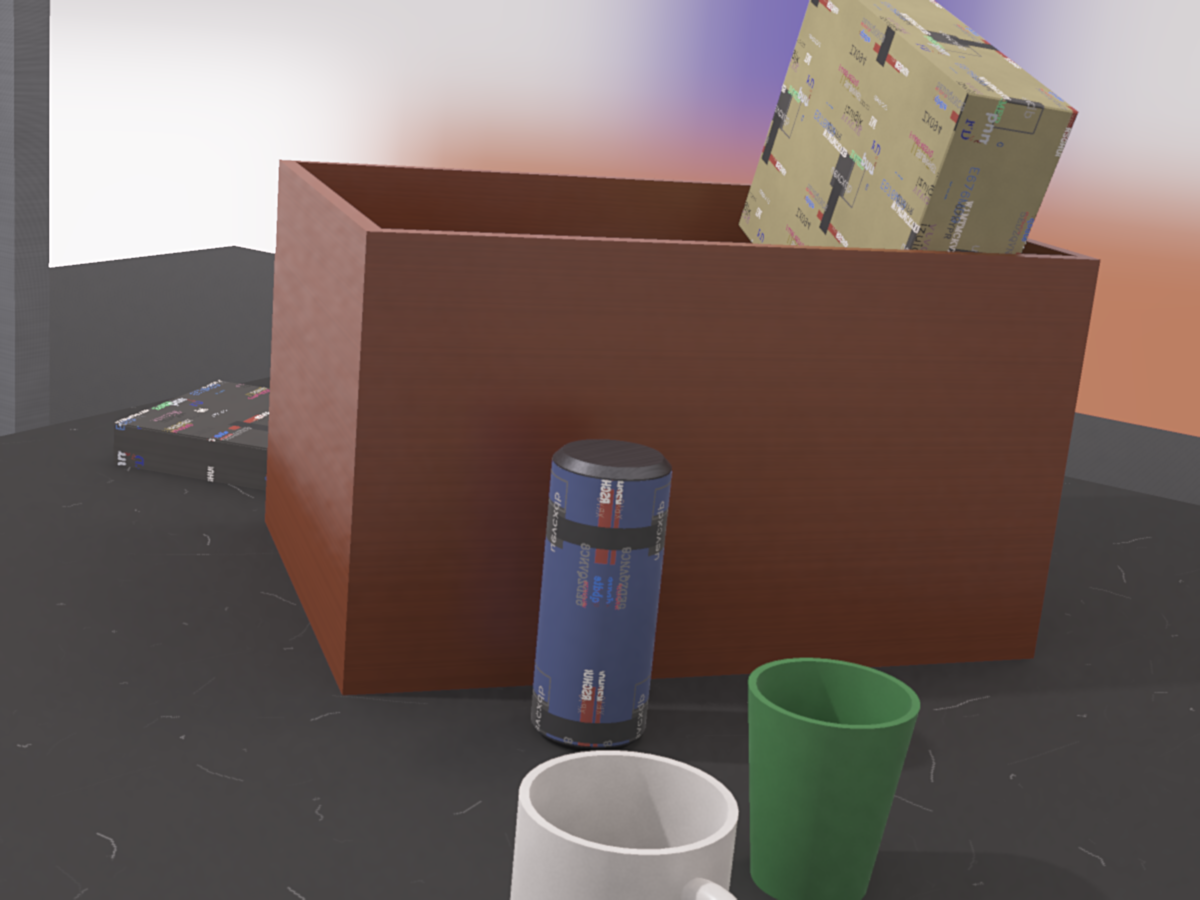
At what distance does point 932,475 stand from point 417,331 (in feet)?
0.93

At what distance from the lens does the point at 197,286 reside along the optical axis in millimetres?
6024

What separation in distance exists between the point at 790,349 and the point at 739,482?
7.0 centimetres

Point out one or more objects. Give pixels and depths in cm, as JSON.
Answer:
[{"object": "can", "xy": [600, 593], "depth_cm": 73.4}]

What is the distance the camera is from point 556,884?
521 millimetres

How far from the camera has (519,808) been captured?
539 mm

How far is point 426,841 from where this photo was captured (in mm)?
668

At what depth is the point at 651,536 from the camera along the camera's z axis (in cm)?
73.6

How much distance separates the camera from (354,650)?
789 mm

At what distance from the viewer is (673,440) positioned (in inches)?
31.99

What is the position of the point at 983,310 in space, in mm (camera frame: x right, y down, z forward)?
(193, -70, 848)

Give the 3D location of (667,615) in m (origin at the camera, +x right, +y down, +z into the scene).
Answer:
(0.034, 0.082, 0.839)

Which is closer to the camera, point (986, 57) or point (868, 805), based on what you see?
point (868, 805)

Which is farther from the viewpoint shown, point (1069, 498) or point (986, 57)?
point (1069, 498)

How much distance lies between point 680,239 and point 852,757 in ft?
1.65

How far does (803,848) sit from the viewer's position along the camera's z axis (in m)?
0.64

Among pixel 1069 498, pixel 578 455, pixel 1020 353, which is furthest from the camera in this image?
pixel 1069 498

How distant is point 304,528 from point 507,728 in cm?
18.5
